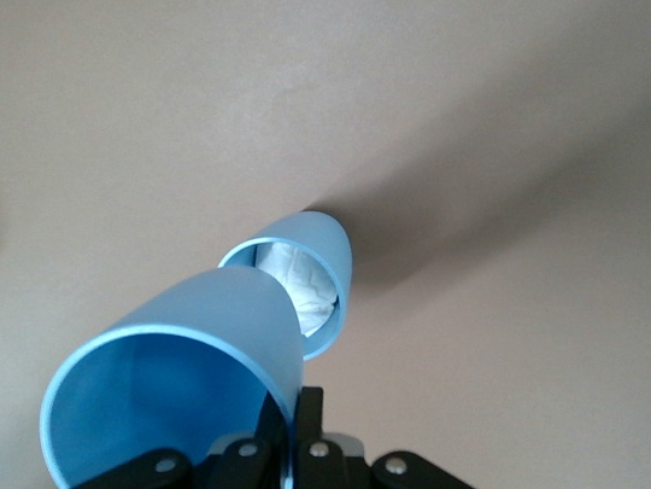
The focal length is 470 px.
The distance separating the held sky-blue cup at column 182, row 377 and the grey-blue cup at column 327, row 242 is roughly 12.1 cm.
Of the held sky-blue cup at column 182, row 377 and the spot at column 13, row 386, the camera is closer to the held sky-blue cup at column 182, row 377.
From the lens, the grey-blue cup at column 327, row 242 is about 29.2 cm away.
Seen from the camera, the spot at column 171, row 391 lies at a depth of 20.2 cm.
